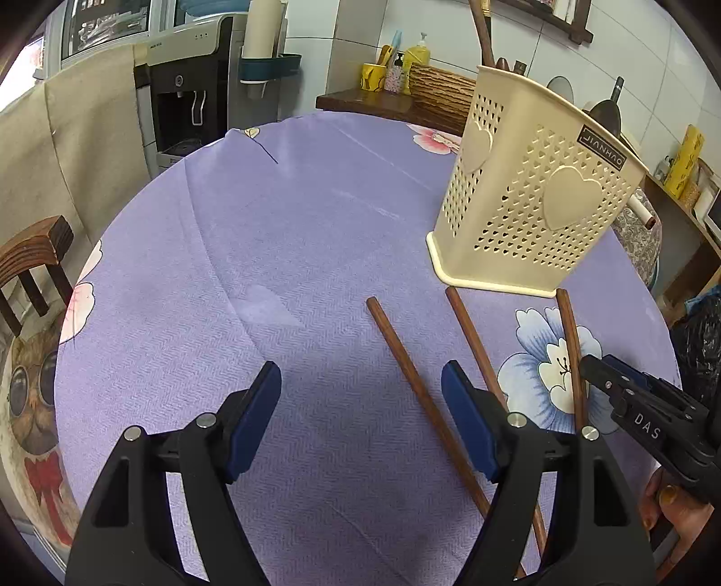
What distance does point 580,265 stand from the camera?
25.9 centimetres

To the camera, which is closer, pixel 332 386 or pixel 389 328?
pixel 332 386

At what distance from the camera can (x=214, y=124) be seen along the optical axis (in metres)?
0.534

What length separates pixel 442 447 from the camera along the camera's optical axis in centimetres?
12.4

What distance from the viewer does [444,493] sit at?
0.352 ft

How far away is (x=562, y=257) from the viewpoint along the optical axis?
0.588 ft

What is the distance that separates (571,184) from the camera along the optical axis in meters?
0.127

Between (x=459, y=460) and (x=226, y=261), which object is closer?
(x=459, y=460)

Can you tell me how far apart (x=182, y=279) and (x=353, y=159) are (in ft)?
0.803

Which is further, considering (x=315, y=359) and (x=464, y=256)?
(x=464, y=256)

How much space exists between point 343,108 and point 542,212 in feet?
2.168

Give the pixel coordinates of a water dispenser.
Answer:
(189, 104)

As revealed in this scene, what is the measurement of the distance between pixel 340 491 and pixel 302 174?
0.923 feet

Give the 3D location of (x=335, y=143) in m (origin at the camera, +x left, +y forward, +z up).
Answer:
(0.034, 0.339, 0.202)

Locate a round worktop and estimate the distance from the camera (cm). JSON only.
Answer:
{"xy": [293, 226], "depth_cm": 21.6}

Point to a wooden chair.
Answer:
(30, 263)

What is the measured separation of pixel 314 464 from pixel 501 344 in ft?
0.465

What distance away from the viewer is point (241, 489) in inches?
3.75

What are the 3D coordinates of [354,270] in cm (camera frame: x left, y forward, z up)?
(0.4, 19.5, 1.5)

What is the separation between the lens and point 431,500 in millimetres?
105
